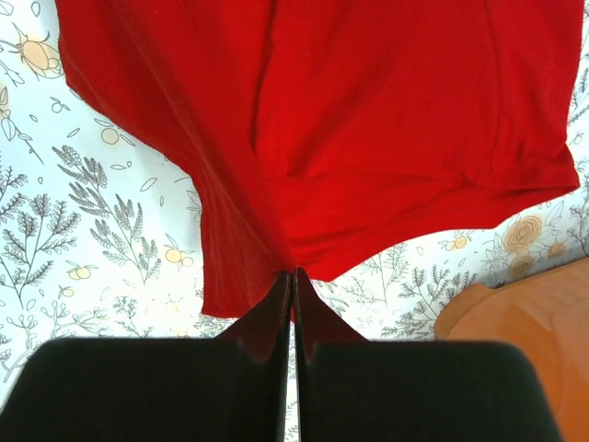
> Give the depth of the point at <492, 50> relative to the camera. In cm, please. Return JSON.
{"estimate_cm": 22.7}
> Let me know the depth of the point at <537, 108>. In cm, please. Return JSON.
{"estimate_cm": 25.3}
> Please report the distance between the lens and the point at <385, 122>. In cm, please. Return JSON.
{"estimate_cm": 23.2}
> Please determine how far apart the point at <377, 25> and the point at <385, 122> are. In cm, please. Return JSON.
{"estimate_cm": 5.7}
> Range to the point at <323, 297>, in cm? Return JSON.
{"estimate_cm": 30.8}
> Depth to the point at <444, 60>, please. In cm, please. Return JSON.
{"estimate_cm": 22.4}
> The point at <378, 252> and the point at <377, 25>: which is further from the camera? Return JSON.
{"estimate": "point at <378, 252>"}
